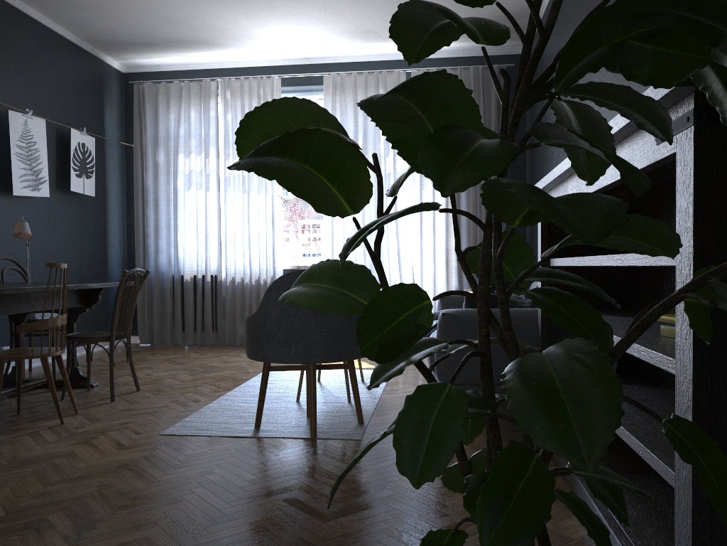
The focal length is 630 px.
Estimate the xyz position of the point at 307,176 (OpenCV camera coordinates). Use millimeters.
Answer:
(-77, -146, 863)

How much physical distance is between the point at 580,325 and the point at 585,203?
263mm

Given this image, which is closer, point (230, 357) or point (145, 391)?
point (145, 391)

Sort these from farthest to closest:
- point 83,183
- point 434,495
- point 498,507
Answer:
1. point 83,183
2. point 434,495
3. point 498,507

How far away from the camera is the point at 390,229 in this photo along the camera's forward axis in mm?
6299

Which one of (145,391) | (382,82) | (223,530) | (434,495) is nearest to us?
(223,530)

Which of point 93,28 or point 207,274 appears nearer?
point 93,28

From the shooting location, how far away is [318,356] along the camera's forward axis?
3.01 metres

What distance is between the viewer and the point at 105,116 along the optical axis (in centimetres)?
649

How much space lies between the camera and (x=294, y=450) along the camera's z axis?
2813 millimetres

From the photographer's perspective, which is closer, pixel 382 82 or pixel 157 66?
pixel 382 82

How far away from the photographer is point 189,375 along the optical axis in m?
4.79

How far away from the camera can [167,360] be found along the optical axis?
5.57 metres

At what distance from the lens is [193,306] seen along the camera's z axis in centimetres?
667

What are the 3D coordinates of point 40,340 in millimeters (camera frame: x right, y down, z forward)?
(-2779, 490, 5410)

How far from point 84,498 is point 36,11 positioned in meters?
4.69

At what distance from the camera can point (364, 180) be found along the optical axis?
2.85 feet

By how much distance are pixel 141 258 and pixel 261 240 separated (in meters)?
1.34

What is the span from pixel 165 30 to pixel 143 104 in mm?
1111

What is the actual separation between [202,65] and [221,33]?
37.7 inches

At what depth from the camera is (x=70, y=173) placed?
5871mm

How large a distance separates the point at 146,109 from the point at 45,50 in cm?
126

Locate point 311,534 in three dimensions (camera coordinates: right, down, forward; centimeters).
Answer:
(-16, 77, 192)
